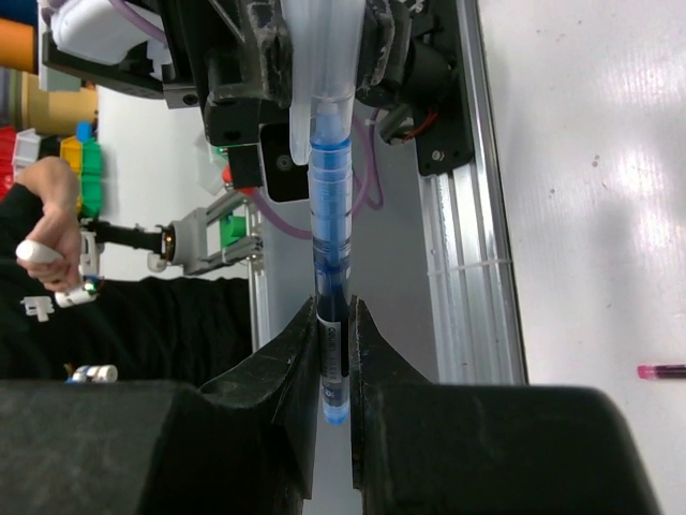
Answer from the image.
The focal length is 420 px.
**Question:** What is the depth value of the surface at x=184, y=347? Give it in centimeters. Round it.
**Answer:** Roughly 99 cm.

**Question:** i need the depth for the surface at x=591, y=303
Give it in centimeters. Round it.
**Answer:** Roughly 34 cm.

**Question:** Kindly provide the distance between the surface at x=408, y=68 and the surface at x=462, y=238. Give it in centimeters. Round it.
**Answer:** Roughly 18 cm.

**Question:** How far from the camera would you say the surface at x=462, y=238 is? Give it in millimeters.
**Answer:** Roughly 434 mm.

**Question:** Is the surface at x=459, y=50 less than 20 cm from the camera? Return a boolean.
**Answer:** False

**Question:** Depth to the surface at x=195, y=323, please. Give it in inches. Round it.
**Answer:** Roughly 40 in.

